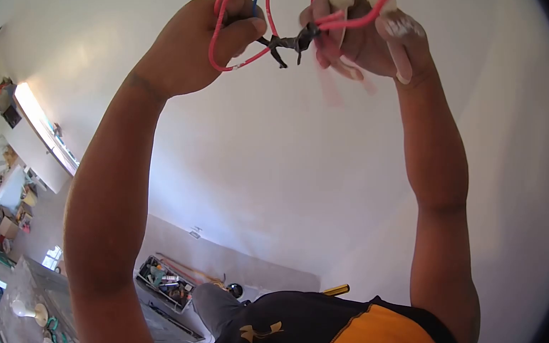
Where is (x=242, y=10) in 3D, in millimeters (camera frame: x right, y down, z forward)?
(-23, -143, 155)

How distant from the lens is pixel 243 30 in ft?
0.497

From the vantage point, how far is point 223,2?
122 mm

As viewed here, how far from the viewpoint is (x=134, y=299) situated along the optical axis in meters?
0.169

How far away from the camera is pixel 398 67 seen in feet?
0.517

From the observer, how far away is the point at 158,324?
124.2 centimetres

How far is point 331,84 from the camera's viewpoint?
2.080 ft

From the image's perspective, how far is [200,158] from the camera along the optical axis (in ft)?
3.924

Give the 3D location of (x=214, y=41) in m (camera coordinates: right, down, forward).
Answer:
(-0.040, -0.093, 0.133)

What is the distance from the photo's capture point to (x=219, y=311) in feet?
1.775

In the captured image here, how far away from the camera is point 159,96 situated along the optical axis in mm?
147

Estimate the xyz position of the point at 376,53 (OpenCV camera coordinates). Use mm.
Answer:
(109, -118, 184)
